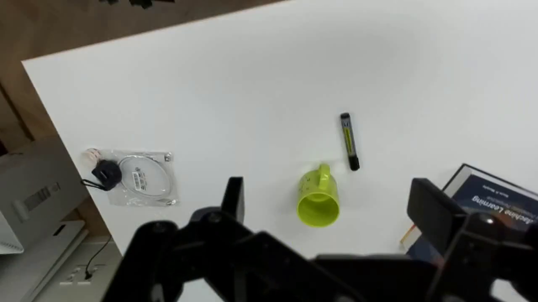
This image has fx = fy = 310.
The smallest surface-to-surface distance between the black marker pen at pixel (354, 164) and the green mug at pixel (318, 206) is 4.1 cm.
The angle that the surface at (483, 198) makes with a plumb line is 89 deg.
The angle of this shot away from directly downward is 26 deg.
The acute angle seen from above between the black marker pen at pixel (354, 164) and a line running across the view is 74 deg.
